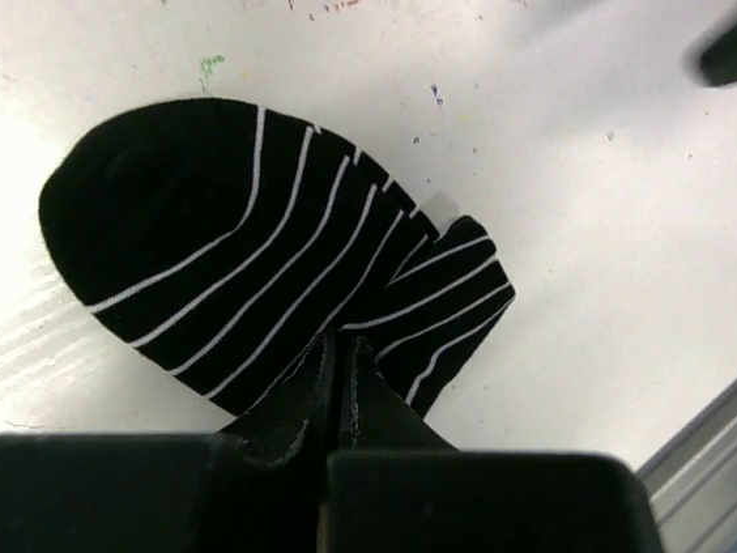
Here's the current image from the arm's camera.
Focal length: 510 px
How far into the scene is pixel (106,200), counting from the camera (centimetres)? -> I'd say 12.6 cm.
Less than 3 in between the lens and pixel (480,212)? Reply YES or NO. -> NO
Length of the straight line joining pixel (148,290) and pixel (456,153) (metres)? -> My estimate is 0.103 m.
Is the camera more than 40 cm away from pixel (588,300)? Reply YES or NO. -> NO
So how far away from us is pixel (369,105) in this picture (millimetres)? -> 154 mm from the camera.
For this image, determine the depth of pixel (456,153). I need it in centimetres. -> It's 16.7 cm away.
